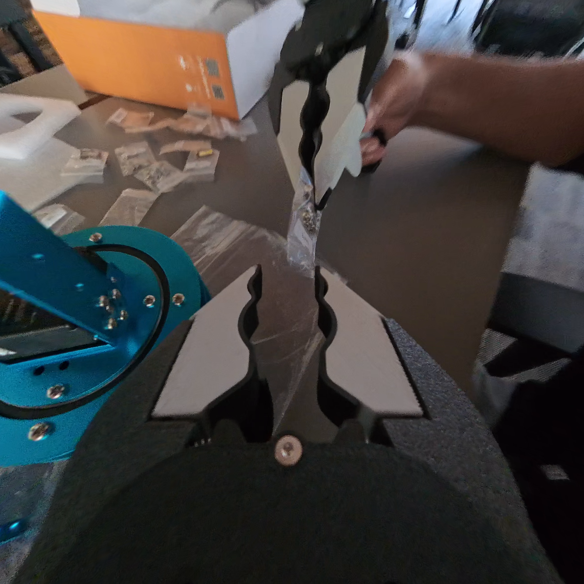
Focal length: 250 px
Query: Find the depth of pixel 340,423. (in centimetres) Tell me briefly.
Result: Around 7.6 cm.
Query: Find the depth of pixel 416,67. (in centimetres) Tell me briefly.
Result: Around 22.0 cm.
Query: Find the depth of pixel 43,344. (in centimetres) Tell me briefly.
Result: Around 9.8 cm.
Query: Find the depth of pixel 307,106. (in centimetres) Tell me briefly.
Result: Around 17.3 cm.
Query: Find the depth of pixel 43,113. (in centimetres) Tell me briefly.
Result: Around 31.8 cm.
